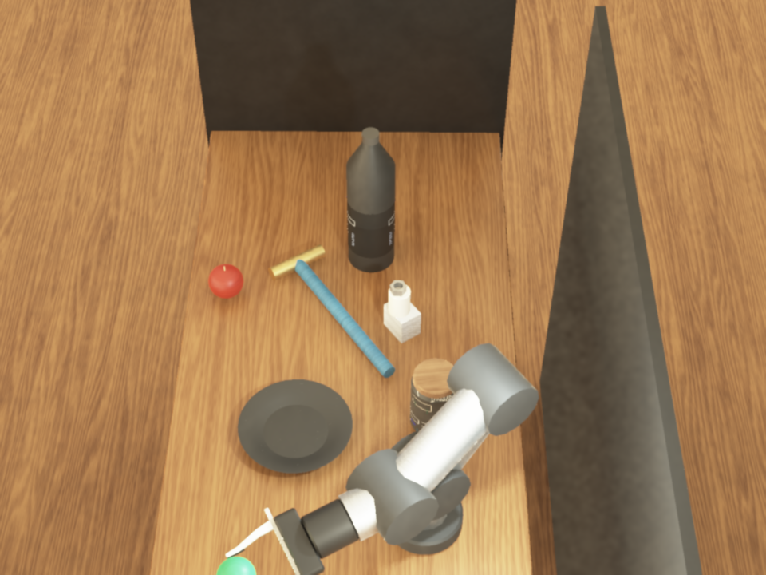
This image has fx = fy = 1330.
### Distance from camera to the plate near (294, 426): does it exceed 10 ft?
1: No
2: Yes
1

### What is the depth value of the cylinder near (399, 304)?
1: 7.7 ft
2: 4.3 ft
1

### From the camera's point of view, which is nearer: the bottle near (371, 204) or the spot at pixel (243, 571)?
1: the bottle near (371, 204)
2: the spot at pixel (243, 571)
2

